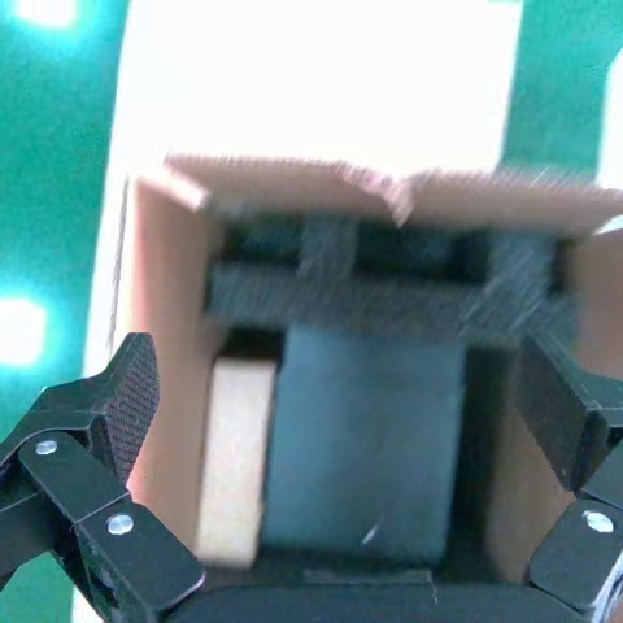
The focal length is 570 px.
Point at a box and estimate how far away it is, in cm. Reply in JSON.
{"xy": [240, 454], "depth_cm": 46.9}
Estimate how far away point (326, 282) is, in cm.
40.4
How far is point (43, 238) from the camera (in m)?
0.494
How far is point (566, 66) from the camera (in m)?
0.448
